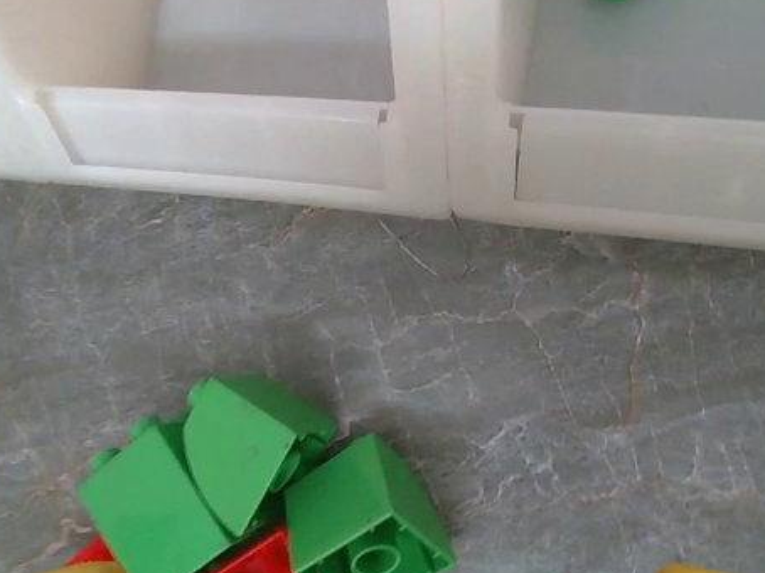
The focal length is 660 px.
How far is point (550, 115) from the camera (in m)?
0.135
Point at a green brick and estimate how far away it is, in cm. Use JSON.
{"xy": [155, 523], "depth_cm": 17.5}
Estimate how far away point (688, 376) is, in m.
0.171
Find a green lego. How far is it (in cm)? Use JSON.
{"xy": [369, 540], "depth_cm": 16.8}
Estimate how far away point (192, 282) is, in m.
0.209
